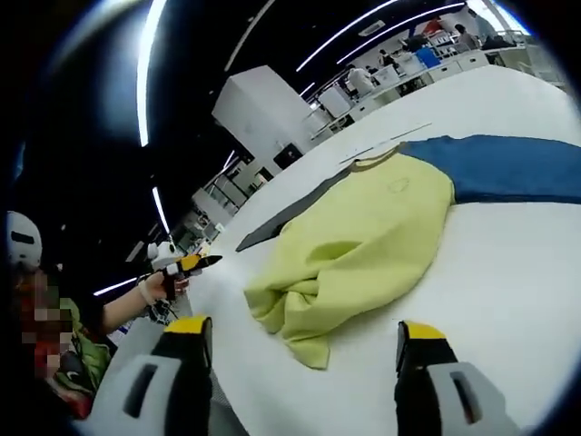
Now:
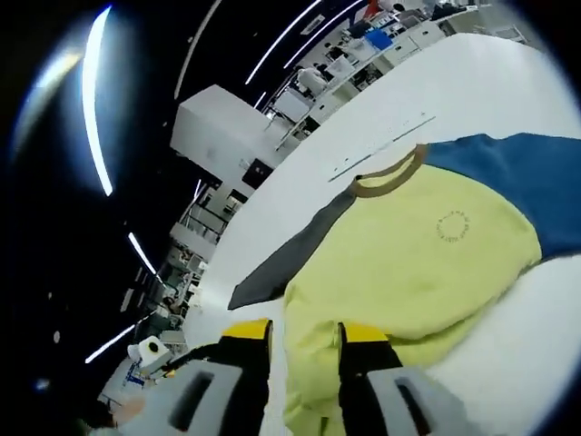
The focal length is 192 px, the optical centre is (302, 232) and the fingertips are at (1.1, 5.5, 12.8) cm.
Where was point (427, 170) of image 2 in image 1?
[398, 156]
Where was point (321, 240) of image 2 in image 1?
[319, 197]
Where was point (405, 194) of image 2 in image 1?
[378, 170]
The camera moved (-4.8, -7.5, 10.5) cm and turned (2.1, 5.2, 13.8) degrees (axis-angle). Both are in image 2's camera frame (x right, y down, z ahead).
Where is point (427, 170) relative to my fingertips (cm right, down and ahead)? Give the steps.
Same point in image 1: (398, 156)
Lens distortion: too large to triangulate
Depth by eye ≈ 18.9 cm
Right of the camera ≈ 15.2 cm
Down from the camera ≈ -7.6 cm
From the fingertips = (right, down, depth) - fingertips = (15.2, -7.6, 18.9) - (1.1, 5.5, 12.8) = (14.1, -13.1, 6.1) cm
Would the fingertips close on that exact spot? no
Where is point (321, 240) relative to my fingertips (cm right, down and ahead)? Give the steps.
Same point in image 1: (319, 197)
Lens distortion: small
Without the rotation = (319, 197) rotated by (-2.1, -5.2, -13.8) degrees = (294, 203)
Shift in y = 203 - 240 = -37 px
Pixels from centre = 203 - 232 = -29 px
Depth = (focal length * move down - pixels from centre * move ahead) / shift = (192 * (-7.5) - (-29) * 10.5) / (-37) = (-1440 - (-304.5)) / (-37) = -1135.5 / (-37) = 30.7 cm
Right of the camera = (x - centre x) * depth / focal length = (321 - 302) * 30.7 / 192 = 3.0 cm
Down from the camera = (y - centre y) * depth / focal length = (240 - 232) * 30.7 / 192 = 1.3 cm
From the fingertips = (right, down, depth) - fingertips = (3.0, 1.3, 30.7) - (1.1, 5.5, 12.8) = (1.9, -4.2, 17.9) cm
Would the fingertips close on that exact spot? no
